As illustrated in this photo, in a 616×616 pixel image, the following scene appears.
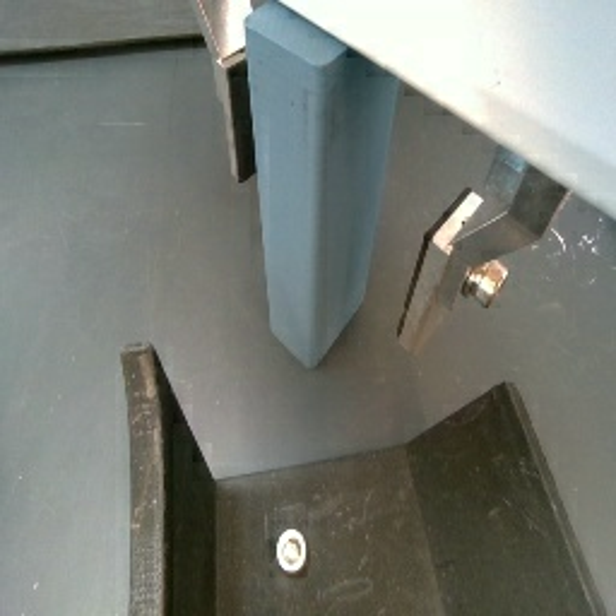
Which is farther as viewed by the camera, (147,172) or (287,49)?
(147,172)

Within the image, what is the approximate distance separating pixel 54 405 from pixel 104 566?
0.057m

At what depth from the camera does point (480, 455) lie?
0.384 feet

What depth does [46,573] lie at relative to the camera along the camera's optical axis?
12.6 cm

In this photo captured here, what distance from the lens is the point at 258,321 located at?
6.80 inches

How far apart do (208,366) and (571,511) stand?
5.71 inches

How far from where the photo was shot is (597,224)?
20.0 cm

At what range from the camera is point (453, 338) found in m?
0.168

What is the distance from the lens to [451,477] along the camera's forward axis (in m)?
0.123

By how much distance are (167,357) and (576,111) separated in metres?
0.151

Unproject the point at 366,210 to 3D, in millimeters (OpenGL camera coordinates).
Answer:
(24, 27, -134)

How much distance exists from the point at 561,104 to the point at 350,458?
104mm

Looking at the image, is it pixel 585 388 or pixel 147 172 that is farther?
pixel 147 172

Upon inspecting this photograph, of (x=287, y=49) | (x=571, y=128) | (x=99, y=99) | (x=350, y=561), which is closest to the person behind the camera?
(x=571, y=128)

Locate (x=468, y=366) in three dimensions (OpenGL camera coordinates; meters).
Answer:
(0.072, -0.018, -0.162)

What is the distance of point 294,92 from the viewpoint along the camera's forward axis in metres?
0.089

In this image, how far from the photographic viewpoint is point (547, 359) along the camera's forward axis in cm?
16.3

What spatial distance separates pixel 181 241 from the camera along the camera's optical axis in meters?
0.195

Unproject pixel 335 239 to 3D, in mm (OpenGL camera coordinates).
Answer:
(11, 18, -124)

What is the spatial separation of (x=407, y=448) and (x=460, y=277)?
5.6 cm

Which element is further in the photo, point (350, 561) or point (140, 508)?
point (350, 561)

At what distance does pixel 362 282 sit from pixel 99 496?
0.121 m

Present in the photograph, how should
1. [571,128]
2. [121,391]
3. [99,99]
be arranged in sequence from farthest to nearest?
1. [99,99]
2. [121,391]
3. [571,128]
